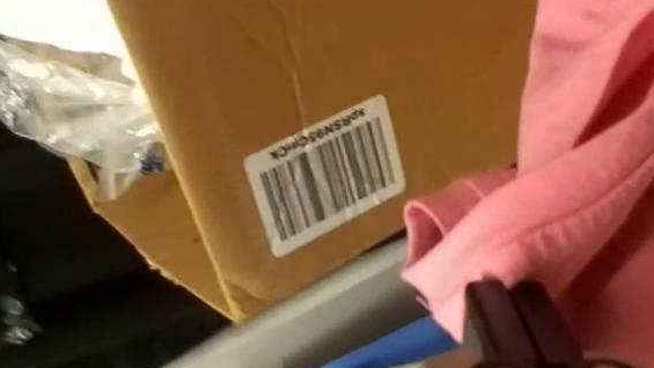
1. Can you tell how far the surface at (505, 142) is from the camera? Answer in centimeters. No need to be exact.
44 cm
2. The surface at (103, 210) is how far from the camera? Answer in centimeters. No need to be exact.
54 cm
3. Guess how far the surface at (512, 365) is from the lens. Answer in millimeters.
127 mm
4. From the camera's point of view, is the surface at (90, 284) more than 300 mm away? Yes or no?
yes
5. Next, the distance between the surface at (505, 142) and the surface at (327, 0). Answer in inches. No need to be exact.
5 in
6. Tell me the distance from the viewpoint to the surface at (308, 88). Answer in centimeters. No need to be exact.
36 cm
